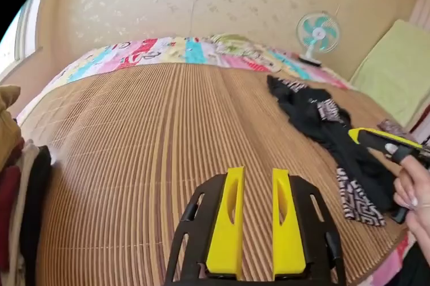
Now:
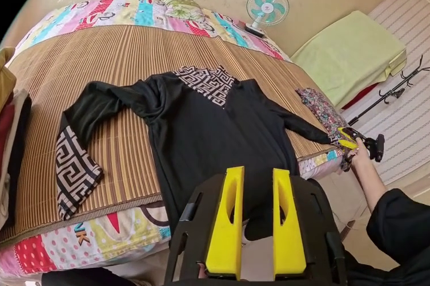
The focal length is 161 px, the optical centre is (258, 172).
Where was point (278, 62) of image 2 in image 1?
[346, 93]
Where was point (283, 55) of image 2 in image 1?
[346, 83]
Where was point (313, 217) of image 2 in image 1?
on the gripper
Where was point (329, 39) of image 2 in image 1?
[382, 58]
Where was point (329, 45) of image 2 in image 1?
[383, 64]
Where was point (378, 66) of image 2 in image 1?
out of view
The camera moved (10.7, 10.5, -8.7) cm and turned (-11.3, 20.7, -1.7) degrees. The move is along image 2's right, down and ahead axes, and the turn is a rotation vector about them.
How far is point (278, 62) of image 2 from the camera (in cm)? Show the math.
Match in image 1: (346, 93)
Lens distortion: too large to triangulate
Depth by eye ~ 95.1 cm
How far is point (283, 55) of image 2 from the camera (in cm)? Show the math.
Match in image 1: (346, 83)
Lens distortion: too large to triangulate
Depth by eye ~ 112.1 cm
